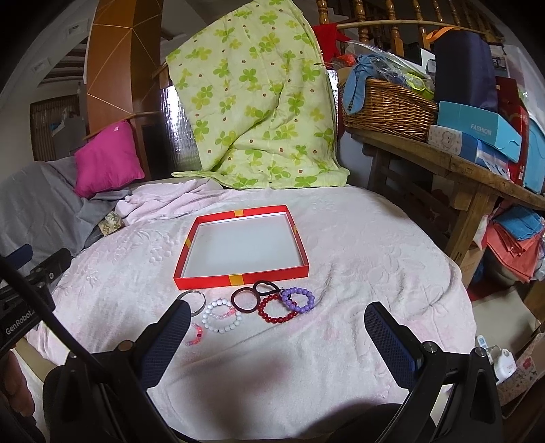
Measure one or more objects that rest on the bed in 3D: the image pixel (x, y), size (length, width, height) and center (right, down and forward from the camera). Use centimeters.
1. red box lid: [301, 271]; [26.3, 7.9, 2.5]; [-6.5, 9.7, 40.8] cm

